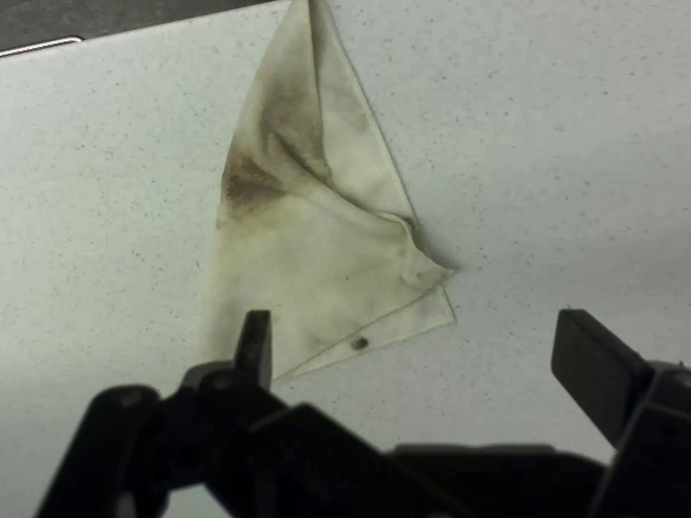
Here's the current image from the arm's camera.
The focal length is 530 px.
Question: Which one's nearer, the spot at pixel (506, 439) or the spot at pixel (335, 244)?
Answer: The spot at pixel (335, 244)

Question: Length of the straight line joining the spot at pixel (506, 439) and the spot at pixel (335, 244) in cm?
Answer: 24.9 cm

Question: Range to the spot at pixel (179, 342) in cm?
Answer: 47.1 cm

Question: Camera distance of the spot at pixel (122, 60) in cm?
Answer: 37.8 cm

Question: Does the spot at pixel (82, 341) appear deeper in the image than the spot at pixel (409, 101)? True or false?
Answer: True

